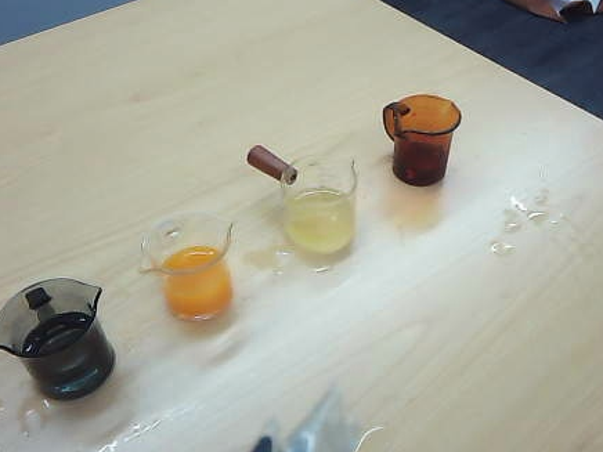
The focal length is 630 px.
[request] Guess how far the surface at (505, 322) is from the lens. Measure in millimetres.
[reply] Maybe 456mm.
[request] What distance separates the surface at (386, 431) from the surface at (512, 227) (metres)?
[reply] About 0.216m, straight-line.
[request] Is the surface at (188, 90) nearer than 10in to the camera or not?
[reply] no
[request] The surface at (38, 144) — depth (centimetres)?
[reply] I'd say 61.5cm.
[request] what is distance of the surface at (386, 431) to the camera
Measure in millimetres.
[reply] Estimated at 403mm.
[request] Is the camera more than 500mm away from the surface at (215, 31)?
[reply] yes
